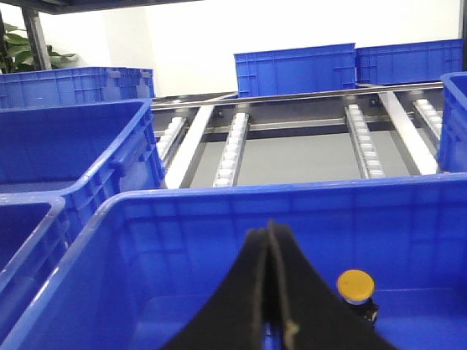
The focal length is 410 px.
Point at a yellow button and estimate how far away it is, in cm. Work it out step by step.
Location: (356, 285)
Edges: (341, 273), (377, 309)
Apparent span = √((377 − 341)² + (309 − 273)²) = 51 px
True span ≈ 5.6 cm
Distance from the camera = focal length × true span / apparent span = 410 × 5.6 / 51 = 45.0 cm
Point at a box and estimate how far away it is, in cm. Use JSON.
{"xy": [288, 189], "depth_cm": 46.2}
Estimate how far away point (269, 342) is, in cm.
9.6
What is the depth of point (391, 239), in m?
0.48
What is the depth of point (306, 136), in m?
1.14
